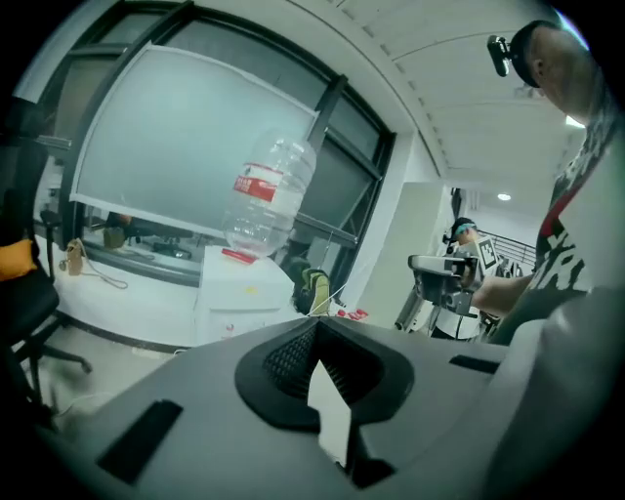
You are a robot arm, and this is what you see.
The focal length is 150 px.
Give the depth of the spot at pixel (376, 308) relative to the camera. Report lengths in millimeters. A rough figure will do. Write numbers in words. One thousand two hundred forty-eight millimetres
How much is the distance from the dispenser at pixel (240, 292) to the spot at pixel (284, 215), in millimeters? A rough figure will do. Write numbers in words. Two hundred seventy-five millimetres
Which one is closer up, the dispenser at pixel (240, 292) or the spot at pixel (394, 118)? The dispenser at pixel (240, 292)
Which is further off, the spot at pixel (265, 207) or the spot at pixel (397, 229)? The spot at pixel (397, 229)
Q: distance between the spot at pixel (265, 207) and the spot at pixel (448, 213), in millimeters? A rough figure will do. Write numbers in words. One thousand six hundred fifty-eight millimetres
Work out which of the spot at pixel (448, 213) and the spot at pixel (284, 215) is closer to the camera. The spot at pixel (284, 215)
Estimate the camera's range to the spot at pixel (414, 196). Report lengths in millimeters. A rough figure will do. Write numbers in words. One thousand one hundred sixty-six millimetres
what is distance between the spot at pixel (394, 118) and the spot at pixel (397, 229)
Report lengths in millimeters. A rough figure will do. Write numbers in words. One thousand two hundred sixty-seven millimetres
